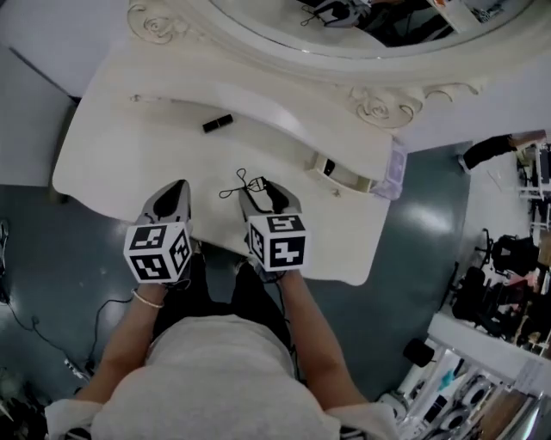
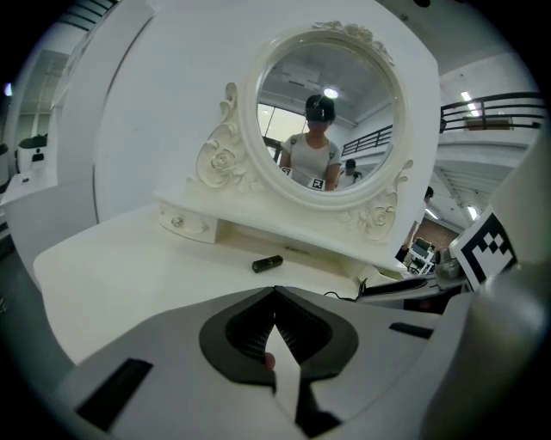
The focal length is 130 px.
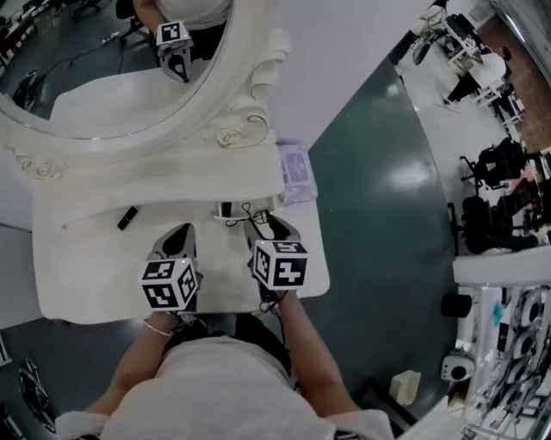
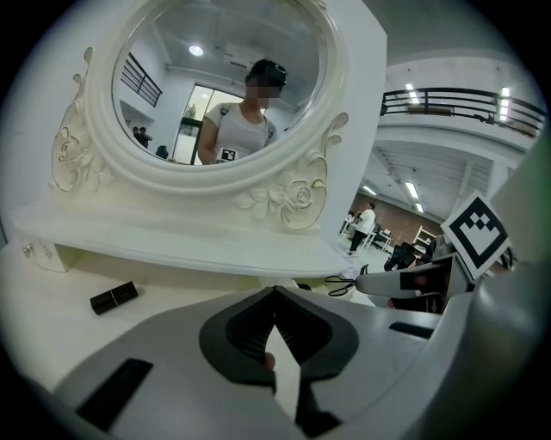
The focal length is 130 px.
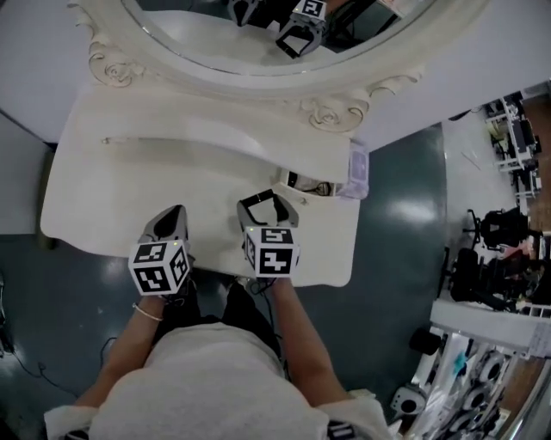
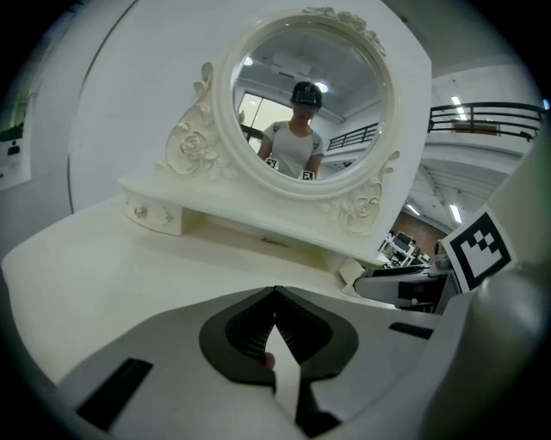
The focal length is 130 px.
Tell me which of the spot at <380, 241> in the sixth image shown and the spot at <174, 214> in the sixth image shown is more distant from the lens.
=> spot at <380, 241> in the sixth image shown
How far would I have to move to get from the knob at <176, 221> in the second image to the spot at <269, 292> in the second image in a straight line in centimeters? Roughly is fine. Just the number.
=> 27
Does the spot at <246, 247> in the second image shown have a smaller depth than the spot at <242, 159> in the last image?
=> No.
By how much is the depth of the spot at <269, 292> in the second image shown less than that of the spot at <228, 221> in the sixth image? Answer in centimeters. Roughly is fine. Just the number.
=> 25
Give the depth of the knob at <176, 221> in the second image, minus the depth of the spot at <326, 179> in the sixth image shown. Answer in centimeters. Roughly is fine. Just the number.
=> -7
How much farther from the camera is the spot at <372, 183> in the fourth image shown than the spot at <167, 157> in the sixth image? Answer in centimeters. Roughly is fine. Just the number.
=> 315
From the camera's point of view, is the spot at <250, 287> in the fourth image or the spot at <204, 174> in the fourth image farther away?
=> spot at <250, 287> in the fourth image
